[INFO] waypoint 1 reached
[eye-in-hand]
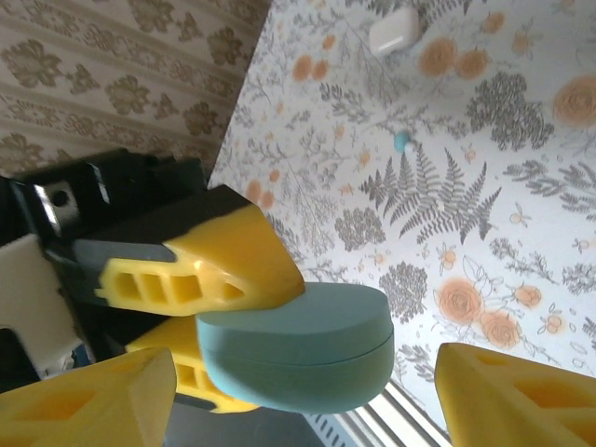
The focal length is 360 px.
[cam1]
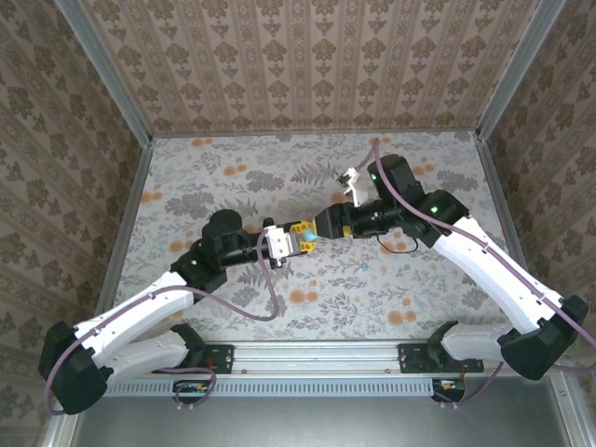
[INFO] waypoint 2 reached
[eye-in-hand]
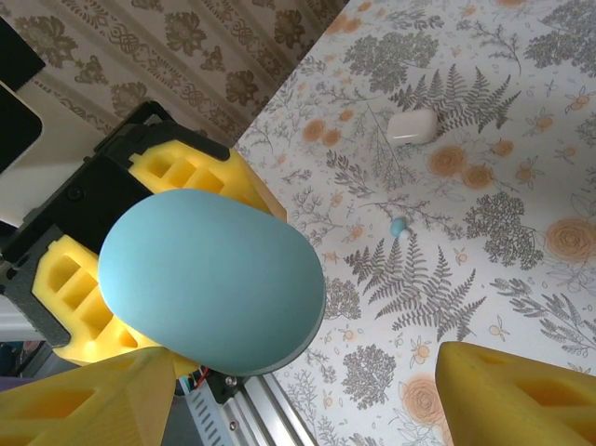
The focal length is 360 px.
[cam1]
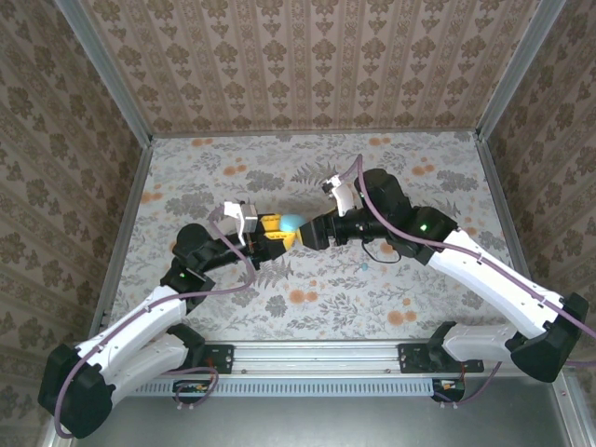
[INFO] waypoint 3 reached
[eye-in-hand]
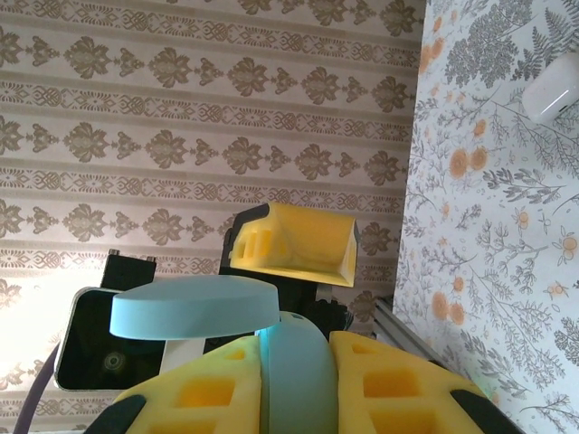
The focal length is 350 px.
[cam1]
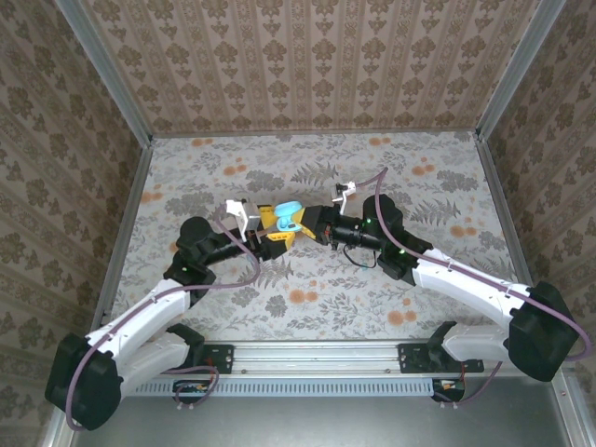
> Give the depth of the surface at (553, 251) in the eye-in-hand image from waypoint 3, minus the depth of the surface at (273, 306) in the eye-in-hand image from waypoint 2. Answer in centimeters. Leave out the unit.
24.6
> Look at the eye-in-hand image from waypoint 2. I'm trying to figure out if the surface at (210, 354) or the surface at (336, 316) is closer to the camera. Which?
surface at (210, 354)
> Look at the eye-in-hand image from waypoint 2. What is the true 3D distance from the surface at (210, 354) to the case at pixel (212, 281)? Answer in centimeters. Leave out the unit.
1.7
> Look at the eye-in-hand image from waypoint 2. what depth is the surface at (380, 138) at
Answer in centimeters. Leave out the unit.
47.7
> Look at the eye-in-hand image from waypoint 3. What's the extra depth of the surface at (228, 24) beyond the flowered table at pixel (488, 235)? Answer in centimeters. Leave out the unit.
20.5
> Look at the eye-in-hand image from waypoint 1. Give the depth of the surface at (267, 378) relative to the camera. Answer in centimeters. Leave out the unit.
8.7
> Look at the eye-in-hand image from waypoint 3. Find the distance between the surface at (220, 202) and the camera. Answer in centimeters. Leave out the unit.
65.9
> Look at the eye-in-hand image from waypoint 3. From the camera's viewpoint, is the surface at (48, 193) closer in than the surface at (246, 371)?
no
